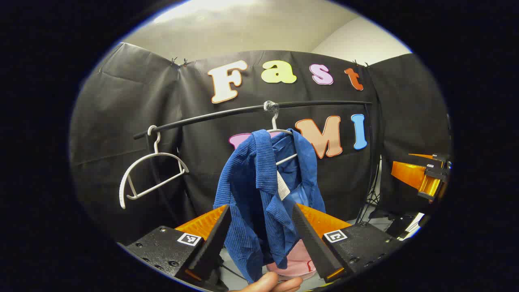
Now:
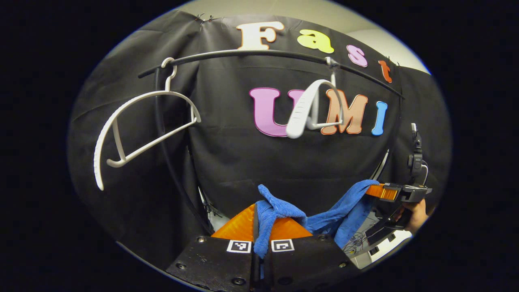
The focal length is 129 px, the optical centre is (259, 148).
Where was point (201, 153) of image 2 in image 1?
[197, 197]
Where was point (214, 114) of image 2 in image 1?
[203, 163]
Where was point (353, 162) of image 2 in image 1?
[344, 181]
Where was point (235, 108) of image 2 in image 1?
[219, 155]
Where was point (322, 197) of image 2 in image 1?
hidden
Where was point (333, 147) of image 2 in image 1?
[319, 173]
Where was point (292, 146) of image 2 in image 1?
hidden
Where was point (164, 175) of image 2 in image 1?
[167, 215]
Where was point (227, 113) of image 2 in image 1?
[213, 161]
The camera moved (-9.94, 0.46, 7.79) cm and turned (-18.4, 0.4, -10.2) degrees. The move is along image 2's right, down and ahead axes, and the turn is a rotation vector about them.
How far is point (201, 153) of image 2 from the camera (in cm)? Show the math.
In image 1: (197, 197)
Lens distortion: too large to triangulate
Estimated depth ≈ 65.0 cm
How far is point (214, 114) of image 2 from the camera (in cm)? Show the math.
In image 1: (203, 163)
Lens distortion: too large to triangulate
Estimated depth ≈ 59.9 cm
